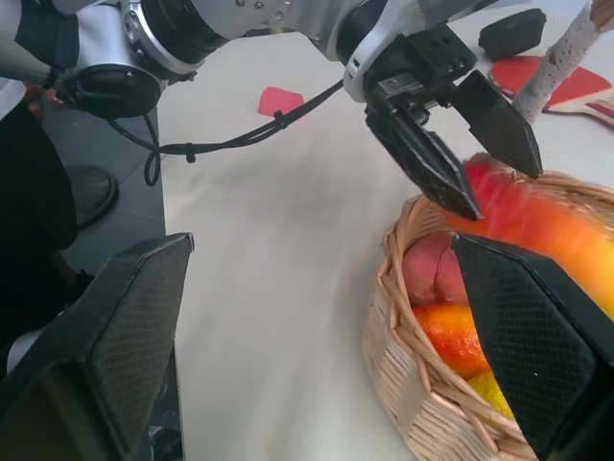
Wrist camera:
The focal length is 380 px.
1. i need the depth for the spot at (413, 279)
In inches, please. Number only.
10.4
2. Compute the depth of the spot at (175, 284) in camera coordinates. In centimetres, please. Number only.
9.0
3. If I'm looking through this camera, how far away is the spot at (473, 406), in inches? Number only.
6.5
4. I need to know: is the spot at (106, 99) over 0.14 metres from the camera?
yes
